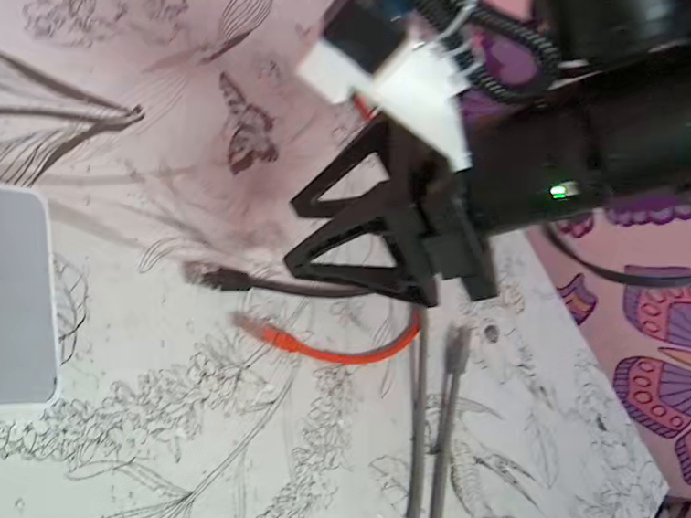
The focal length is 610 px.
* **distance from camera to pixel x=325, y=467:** 39 centimetres.
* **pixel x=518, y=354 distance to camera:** 63 centimetres.
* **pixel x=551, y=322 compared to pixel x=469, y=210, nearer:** Pixel x=469, y=210.
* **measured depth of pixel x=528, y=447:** 57 centimetres.
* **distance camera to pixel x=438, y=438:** 49 centimetres.
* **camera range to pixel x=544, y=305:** 71 centimetres.
